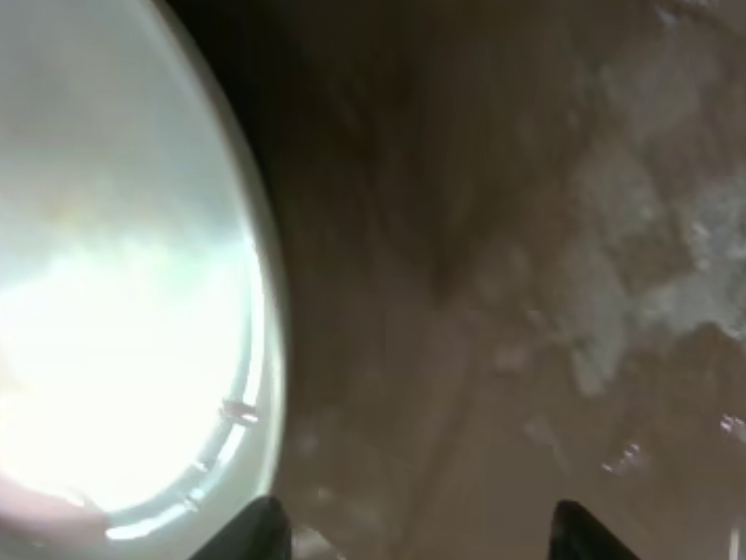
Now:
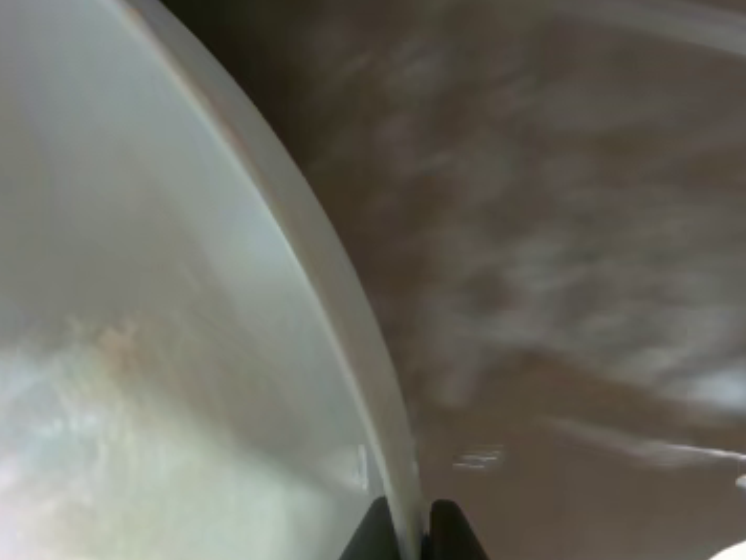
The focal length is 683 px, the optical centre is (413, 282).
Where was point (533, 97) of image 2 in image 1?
out of view
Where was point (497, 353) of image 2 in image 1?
[669, 333]
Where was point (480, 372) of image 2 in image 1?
[644, 355]
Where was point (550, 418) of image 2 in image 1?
[733, 421]
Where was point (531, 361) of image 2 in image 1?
[714, 348]
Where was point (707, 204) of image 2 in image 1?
out of view
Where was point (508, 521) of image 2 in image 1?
[663, 534]
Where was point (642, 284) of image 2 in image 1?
out of view
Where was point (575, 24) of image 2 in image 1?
out of view
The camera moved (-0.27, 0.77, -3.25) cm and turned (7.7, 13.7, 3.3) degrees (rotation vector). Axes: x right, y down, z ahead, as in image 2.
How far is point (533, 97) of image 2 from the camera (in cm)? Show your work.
Same point in image 1: out of view, so can't triangulate
Depth by eye ~ 14.7 cm
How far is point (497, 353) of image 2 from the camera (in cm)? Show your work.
Same point in image 1: (669, 333)
Lens distortion: small
Without the rotation = (669, 333) rotated by (-7.7, -13.7, -3.3) degrees = (503, 412)
Parallax in y = 412 - 353 = 59 px
Pixels from centre = 412 - 282 = 130 px
Depth = (focal length * move down - pixels from centre * move ahead) / parallax = (683 * 0.77 - 130 * (-3.25)) / 59 = (525.91 - (-422.5)) / 59 = 948.41 / 59 = 16.1 cm
